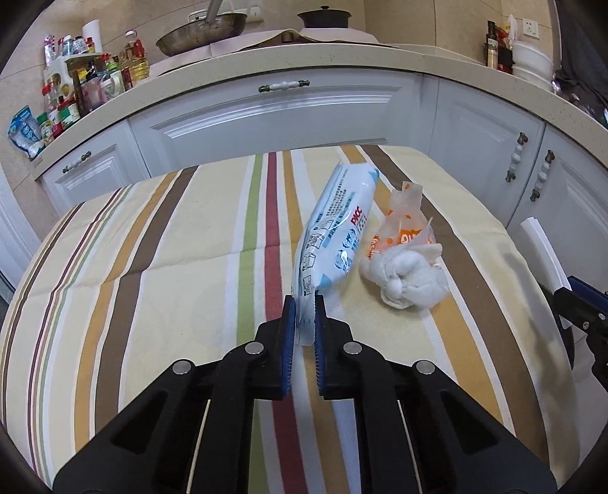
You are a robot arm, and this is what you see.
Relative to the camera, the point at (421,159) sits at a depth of 30 cm.
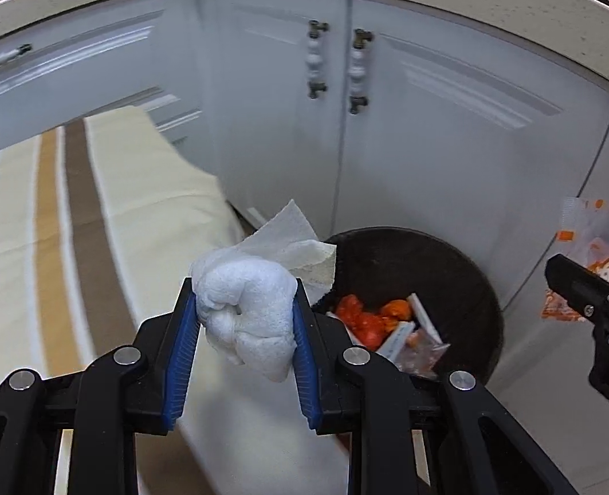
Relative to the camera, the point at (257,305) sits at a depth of 10 cm.
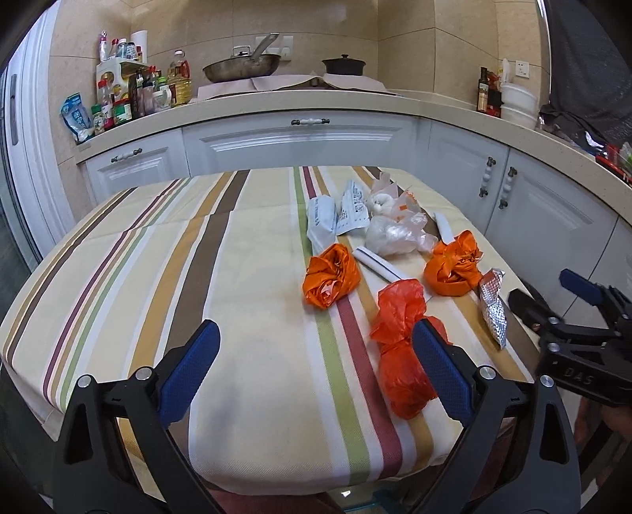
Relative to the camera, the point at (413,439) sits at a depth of 11 cm.
